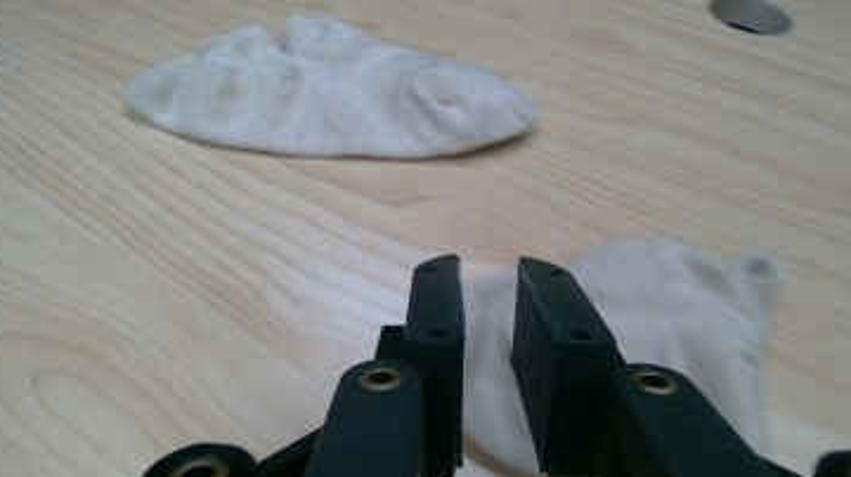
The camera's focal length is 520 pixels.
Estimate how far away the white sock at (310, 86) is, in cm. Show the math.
Actual span: about 18.1 cm
Edges: (152, 69), (533, 111)
Span in the image = sqrt((533 - 152)^2 + (111 - 69)^2) = 383 px
Depth = focal length * actual span / span in the image = 520 * 18.1 / 383 = 24.6 cm
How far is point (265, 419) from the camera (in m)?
0.146
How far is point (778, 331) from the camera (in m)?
0.172
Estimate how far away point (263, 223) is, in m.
0.190
